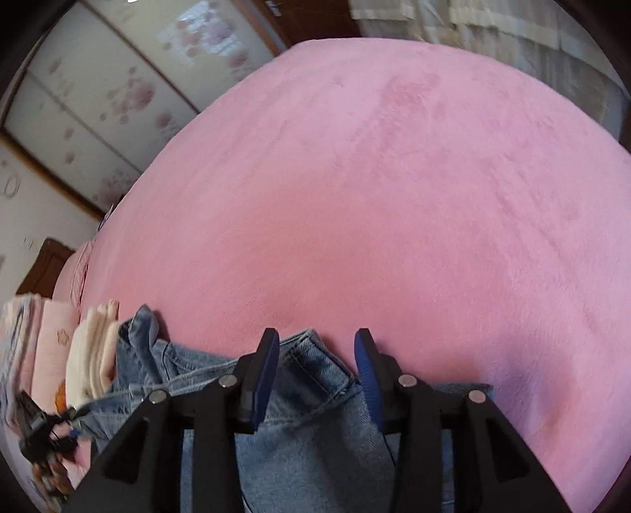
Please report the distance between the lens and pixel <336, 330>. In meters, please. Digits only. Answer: 0.162
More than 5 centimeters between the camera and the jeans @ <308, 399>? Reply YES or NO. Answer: YES
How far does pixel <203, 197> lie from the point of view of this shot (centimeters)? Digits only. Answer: 35.8
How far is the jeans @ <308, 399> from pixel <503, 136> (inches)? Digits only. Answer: 10.6
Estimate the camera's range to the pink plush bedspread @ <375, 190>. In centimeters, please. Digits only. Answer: 19.4
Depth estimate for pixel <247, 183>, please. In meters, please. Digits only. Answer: 0.302
